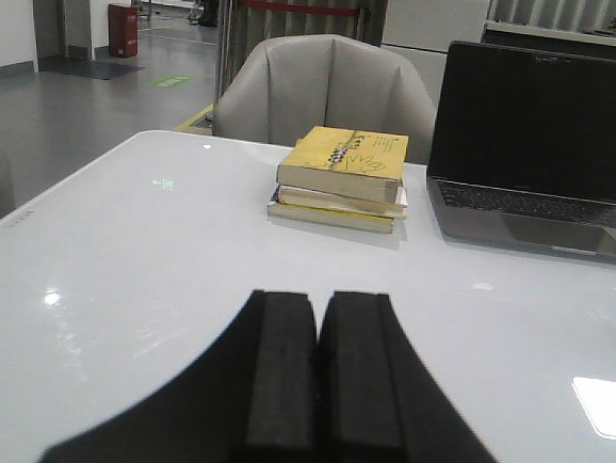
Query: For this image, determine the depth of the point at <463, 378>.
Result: Roughly 0.400 meters
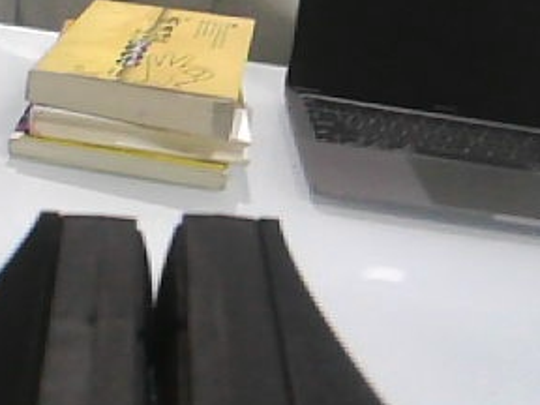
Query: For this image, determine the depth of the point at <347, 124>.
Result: Roughly 0.784 meters
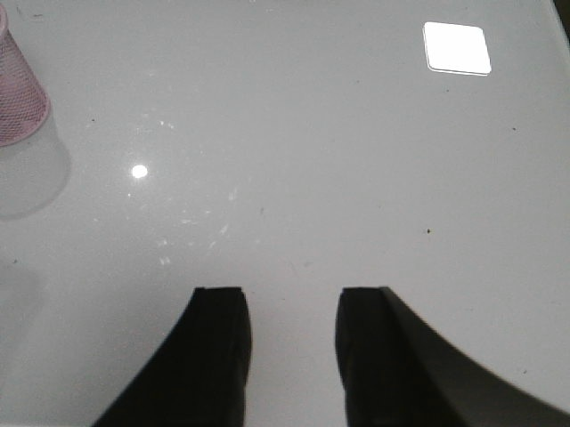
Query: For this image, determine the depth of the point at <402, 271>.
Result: Roughly 0.373 meters
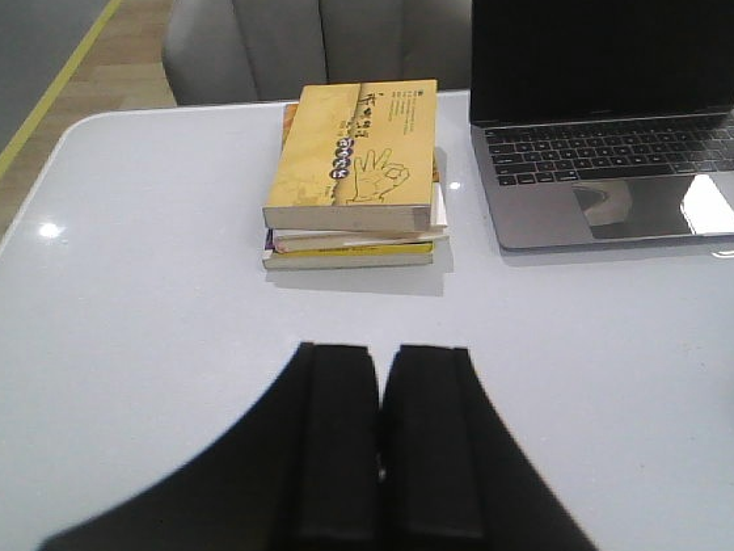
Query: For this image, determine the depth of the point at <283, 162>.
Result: Roughly 0.599 meters
